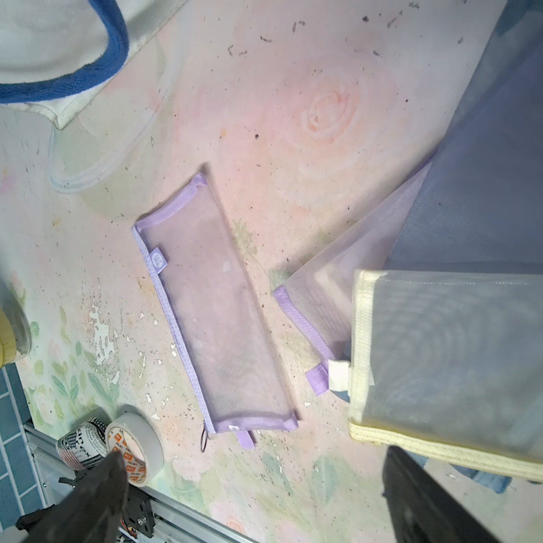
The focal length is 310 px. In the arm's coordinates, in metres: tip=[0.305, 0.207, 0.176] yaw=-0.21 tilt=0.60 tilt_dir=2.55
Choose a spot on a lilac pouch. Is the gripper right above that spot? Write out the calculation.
Lilac pouch: pixel (183, 235)
Spot straight below the gripper: (354, 325)
Offset right in the picture ≈ -0.174 m
Offset up in the picture ≈ 0.040 m
Picture right, in the arm's axes = (cos(yaw), sin(yaw)) = (cos(-0.21), sin(-0.21)) = (0.978, -0.208)
Picture up, in the arm's axes = (-sin(yaw), cos(yaw)) = (0.208, 0.978)
Move = offset right * picture right + offset up * picture up = -0.174 * (0.978, -0.208) + 0.040 * (0.208, 0.978) = (-0.162, 0.075) m
Target = tip + move = (0.305, 0.207) + (-0.162, 0.075) = (0.143, 0.282) m
Distance to move = sqrt((-0.162)^2 + 0.075^2) = 0.179 m
Lined up (within 0.02 m)? 0.179 >= 0.02, so no
